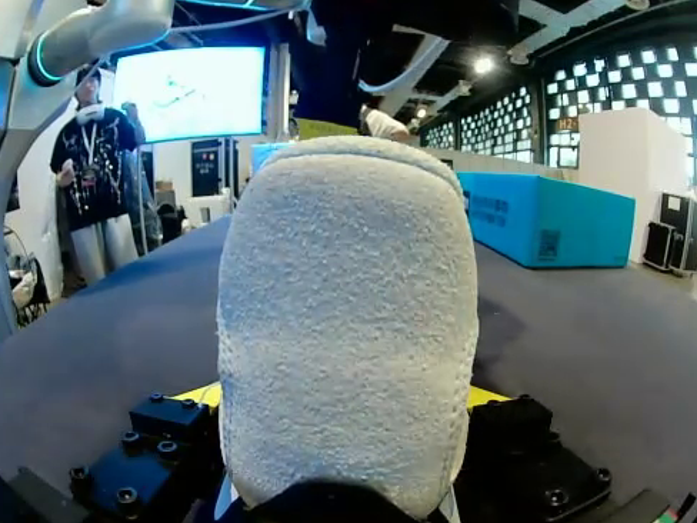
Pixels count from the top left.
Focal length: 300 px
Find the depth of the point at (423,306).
I'd say 6.2 cm.

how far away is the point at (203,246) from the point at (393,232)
Best guess: 53.3 cm.

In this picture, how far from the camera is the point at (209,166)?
420.7 cm from the camera.

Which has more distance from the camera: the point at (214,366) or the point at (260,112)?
I'd go with the point at (260,112).

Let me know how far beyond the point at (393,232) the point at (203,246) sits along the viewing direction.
Just about 45.3 cm.

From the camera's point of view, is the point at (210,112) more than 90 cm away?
Yes

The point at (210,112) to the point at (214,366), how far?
About 189.1 cm apart.

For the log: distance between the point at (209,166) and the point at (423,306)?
They're about 493.1 cm apart.

